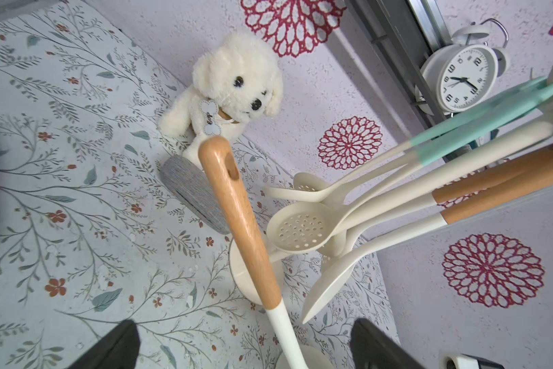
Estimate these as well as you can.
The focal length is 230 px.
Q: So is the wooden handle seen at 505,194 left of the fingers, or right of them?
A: Right
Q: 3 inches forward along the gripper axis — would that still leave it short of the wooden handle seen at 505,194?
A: Yes
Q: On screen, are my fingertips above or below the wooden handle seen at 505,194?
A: Below
